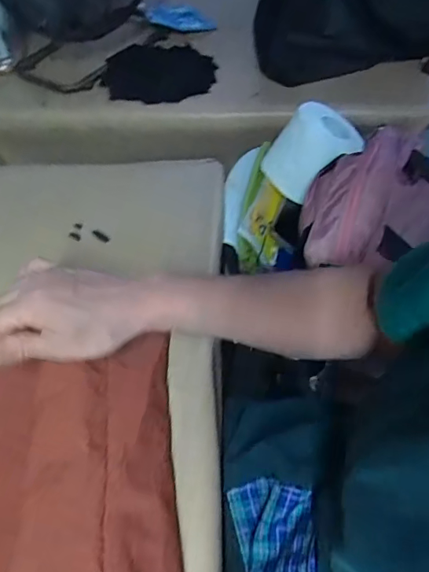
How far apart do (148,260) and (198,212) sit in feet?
0.318

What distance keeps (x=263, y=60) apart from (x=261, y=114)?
0.092m

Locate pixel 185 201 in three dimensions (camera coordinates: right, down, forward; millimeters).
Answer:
(-37, -112, 635)

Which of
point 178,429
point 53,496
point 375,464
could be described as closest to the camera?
point 375,464

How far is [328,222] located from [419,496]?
35.2 centimetres

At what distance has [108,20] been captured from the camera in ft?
3.218

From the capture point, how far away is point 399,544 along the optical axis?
0.788 feet

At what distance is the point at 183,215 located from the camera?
0.629 meters

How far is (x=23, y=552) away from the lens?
312mm

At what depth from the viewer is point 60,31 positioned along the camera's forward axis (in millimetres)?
870

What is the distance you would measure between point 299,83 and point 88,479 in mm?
701

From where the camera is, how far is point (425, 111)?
0.754m

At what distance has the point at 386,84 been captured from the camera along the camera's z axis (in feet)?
2.758

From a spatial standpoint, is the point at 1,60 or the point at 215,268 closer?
the point at 215,268

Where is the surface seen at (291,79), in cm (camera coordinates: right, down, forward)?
(12.9, -34.9, 79.8)

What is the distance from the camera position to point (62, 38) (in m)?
0.881

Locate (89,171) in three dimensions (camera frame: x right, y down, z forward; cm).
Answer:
(-16.5, -15.3, 64.5)

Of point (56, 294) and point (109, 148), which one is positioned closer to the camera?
point (56, 294)

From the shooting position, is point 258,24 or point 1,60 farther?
point 1,60

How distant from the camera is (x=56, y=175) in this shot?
0.622m

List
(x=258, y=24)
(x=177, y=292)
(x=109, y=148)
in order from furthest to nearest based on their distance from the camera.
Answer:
(x=109, y=148) > (x=258, y=24) > (x=177, y=292)

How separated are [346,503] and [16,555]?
0.202 metres

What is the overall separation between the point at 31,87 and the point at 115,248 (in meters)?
0.431
